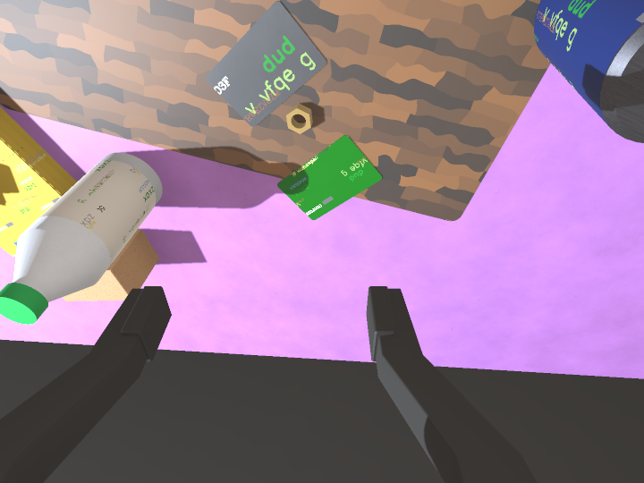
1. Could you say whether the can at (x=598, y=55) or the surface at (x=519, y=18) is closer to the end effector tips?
the can at (x=598, y=55)
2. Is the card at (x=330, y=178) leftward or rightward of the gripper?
right
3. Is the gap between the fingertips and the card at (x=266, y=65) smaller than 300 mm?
yes
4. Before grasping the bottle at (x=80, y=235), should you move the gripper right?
no
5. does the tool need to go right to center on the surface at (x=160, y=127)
no
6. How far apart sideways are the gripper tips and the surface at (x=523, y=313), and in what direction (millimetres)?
247 mm right
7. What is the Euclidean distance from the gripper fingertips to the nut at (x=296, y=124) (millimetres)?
232 mm
